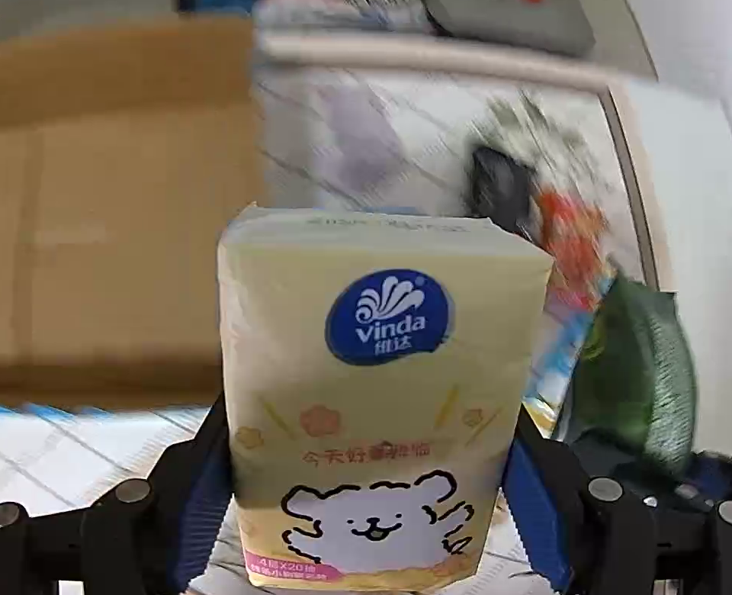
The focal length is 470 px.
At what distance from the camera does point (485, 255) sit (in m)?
0.083

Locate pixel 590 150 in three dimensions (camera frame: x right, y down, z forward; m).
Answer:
(0.247, -0.159, 0.454)

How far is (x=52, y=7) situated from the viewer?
566 mm

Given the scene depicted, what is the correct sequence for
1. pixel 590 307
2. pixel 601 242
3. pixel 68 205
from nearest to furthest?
1. pixel 68 205
2. pixel 590 307
3. pixel 601 242

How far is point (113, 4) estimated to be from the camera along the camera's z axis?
60.6 cm

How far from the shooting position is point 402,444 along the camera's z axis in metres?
0.091

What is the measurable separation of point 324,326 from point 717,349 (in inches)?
23.53

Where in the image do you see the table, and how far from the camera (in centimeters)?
(423, 121), 41.0 centimeters

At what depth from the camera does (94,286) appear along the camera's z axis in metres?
0.323

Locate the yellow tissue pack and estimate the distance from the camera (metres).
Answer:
(374, 396), 0.087 metres

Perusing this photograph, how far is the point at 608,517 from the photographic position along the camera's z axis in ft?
0.218

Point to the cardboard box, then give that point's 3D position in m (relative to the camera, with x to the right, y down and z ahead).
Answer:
[56, 220], at (-0.255, -0.060, 0.320)

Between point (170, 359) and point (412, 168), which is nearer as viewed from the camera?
point (170, 359)

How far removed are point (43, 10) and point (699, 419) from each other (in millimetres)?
1182

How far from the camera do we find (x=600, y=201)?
0.447 m

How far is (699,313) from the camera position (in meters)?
0.466

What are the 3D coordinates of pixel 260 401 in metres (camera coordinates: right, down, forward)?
(-0.020, 0.020, 0.085)

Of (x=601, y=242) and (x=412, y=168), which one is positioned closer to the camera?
(x=412, y=168)

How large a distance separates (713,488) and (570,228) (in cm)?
28.4

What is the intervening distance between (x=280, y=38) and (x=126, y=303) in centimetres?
27.5
